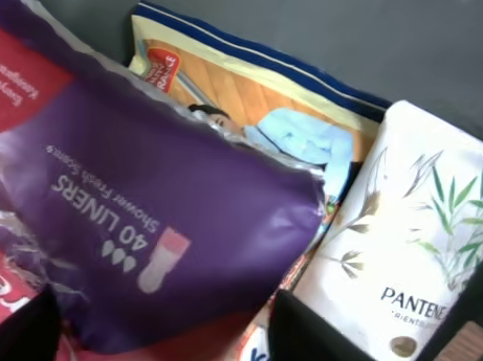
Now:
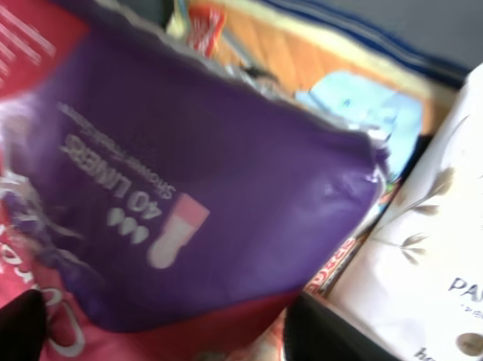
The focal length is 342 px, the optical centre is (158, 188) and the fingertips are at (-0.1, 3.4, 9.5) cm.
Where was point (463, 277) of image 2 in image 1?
[392, 287]
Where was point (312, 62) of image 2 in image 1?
[258, 99]
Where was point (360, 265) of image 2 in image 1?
[309, 279]
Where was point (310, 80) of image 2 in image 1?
[257, 115]
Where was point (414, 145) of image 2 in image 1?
[348, 171]
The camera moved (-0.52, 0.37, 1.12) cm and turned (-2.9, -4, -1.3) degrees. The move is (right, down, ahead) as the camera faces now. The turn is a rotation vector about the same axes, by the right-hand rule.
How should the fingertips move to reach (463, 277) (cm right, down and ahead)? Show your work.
Same point in image 1: (392, 287)
Lens distortion: small
With the camera's turn undone = (392, 287) rotated by (2.9, 4, 1.3) degrees = (423, 279)
Shift in x = 423 - 463 = -40 px
Pixels from centre = 423 - 158 = 265 px
Depth = (focal length × move right - pixels from centre × move ahead) / shift = (342 × (-0.52) - 265 × 1.12) / (-40) = (-177.84 - 296.8) / (-40) = -474.64 / (-40) = 11.9 cm
Right of the camera ≈ 10.8 cm
Down from the camera ≈ 3.2 cm
From the fingertips = (right, down, depth) - fingertips = (10.8, 3.2, 11.9) - (-0.1, 3.4, 9.5) = (10.9, -0.2, 2.4) cm
Between the fingers? no
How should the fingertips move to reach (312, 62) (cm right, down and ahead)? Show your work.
Same point in image 1: (258, 99)
Lens distortion: small
With the camera's turn undone = (258, 99) rotated by (2.9, 4, 1.3) degrees = (288, 81)
Shift in x = 288 - 312 = -24 px
Pixels from centre = 288 - 158 = 130 px
Depth = (focal length × move right - pixels from centre × move ahead) / shift = (342 × (-0.52) - 130 × 1.12) / (-24) = (-177.84 - 145.6) / (-24) = -323.44 / (-24) = 13.5 cm
Right of the camera = (x - centre x) × depth / focal length = (312 - 158) × 13.5 / 342 = 6.1 cm
Down from the camera = (y - centre y) × depth / focal length = (62 - 188) × 13.5 / 342 = -5.0 cm
From the fingertips = (right, down, depth) - fingertips = (6.1, -5.0, 13.5) - (-0.1, 3.4, 9.5) = (6.2, -8.4, 4.0) cm
Between the fingers? no
